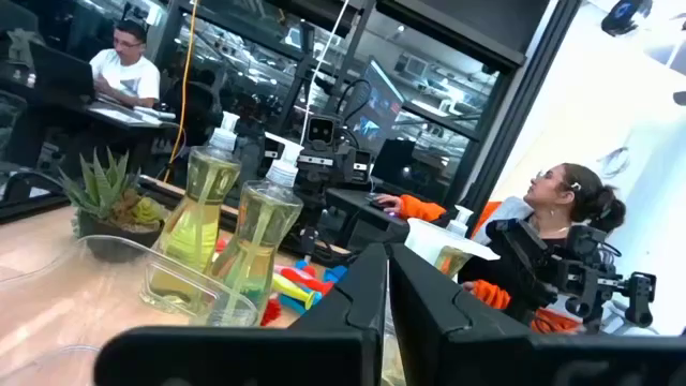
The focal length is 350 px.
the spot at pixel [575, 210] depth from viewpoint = 1.041 metres
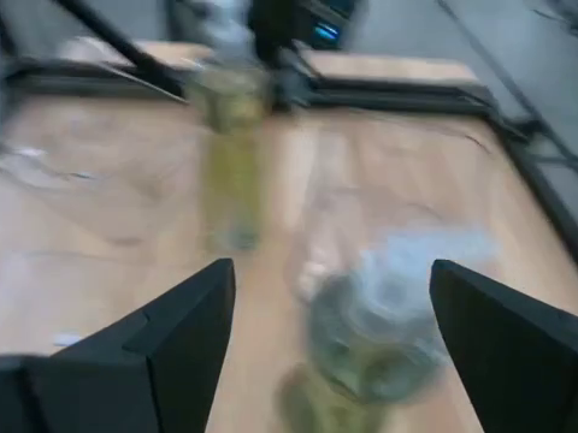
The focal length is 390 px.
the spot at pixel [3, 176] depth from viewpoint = 0.450 metres
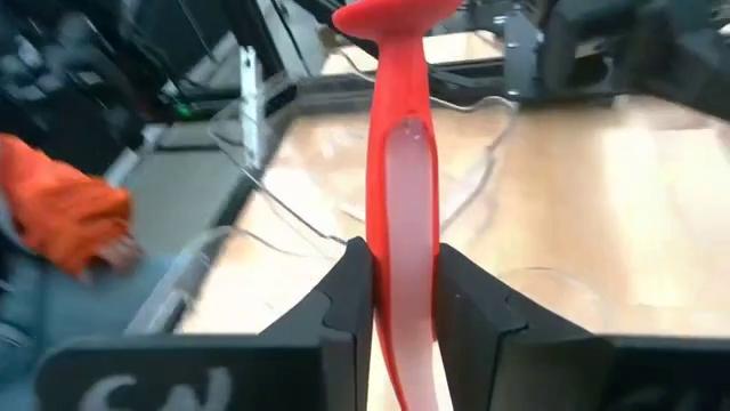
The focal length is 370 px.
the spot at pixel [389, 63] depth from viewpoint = 0.095 metres
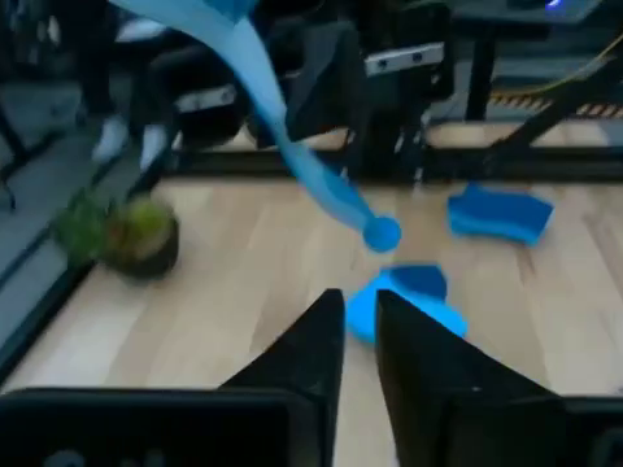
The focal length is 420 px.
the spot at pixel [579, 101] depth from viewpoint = 0.519 metres
